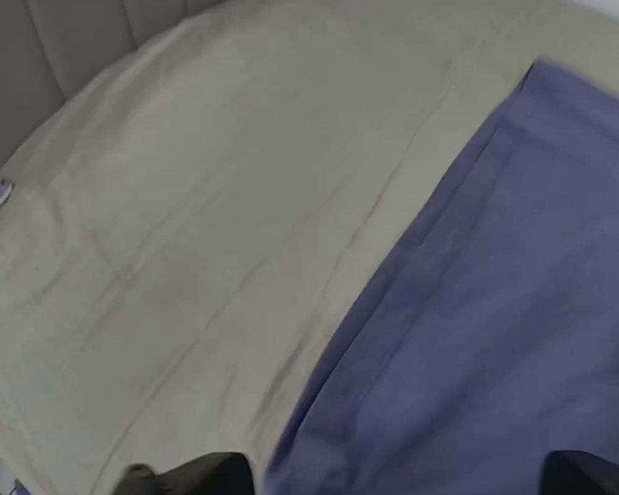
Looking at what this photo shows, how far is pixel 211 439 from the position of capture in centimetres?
14.6

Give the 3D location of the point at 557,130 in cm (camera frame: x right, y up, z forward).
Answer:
(20.9, 11.3, 24.9)

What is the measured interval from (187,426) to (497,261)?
18.5 centimetres

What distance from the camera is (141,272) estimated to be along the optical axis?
216mm

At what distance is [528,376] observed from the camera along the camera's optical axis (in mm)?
136

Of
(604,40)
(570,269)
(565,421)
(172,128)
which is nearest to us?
(565,421)

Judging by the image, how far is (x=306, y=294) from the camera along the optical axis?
18.6 centimetres

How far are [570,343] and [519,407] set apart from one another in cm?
4.7

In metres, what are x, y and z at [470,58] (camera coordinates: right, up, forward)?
(0.167, 0.223, 0.341)

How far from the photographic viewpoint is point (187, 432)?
150mm

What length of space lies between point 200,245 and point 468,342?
0.166m

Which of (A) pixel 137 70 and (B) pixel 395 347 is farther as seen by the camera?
(A) pixel 137 70

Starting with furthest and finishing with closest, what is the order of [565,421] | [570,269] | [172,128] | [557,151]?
[172,128], [557,151], [570,269], [565,421]

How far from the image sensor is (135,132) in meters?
0.333

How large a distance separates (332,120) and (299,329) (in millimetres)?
182

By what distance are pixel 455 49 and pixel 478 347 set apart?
1.204 ft

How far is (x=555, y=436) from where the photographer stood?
114mm

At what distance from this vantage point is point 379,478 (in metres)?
0.124

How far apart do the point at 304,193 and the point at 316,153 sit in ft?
0.137

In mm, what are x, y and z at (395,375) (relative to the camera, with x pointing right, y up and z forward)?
(38, -58, 150)

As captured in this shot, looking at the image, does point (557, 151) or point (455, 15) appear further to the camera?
point (455, 15)

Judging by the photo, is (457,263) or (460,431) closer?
(460,431)

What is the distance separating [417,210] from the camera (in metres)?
0.210
